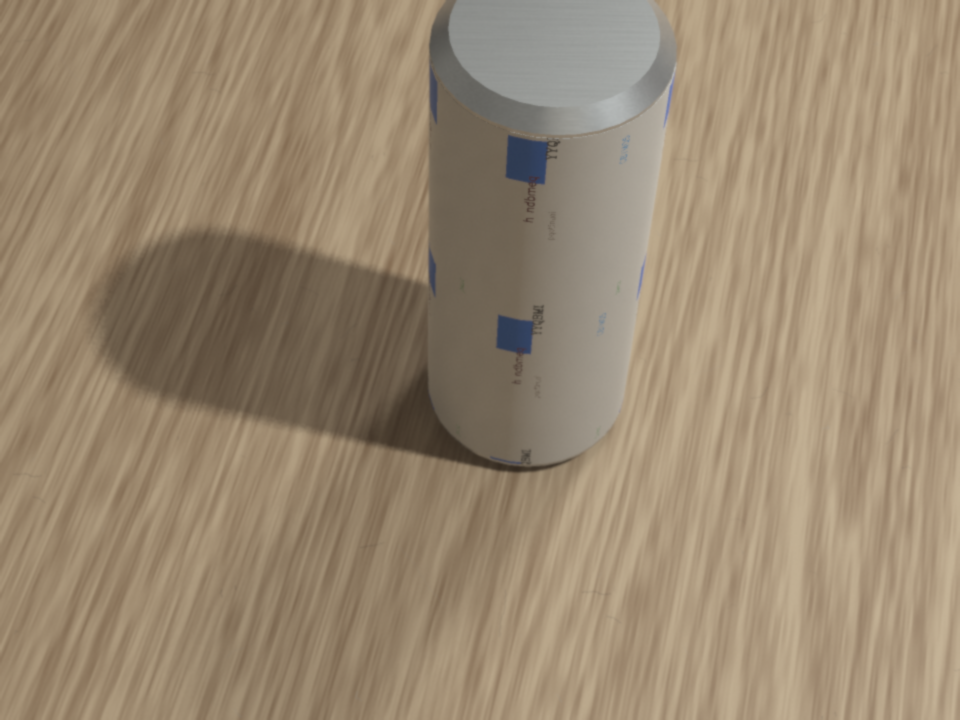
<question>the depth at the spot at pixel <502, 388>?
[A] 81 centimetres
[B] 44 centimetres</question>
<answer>B</answer>
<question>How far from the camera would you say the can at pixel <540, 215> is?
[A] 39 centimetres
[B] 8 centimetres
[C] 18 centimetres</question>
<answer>A</answer>
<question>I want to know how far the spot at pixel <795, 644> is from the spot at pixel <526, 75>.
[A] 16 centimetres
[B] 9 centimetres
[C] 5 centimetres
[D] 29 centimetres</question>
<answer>A</answer>
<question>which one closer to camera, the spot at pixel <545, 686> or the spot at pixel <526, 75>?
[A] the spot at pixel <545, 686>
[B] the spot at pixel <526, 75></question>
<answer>B</answer>
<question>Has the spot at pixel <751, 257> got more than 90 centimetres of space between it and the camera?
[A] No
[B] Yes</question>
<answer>A</answer>
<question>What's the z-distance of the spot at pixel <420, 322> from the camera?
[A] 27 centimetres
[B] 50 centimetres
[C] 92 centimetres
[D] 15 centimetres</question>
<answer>B</answer>
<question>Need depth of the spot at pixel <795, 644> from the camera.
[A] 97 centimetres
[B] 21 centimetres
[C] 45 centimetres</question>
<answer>C</answer>
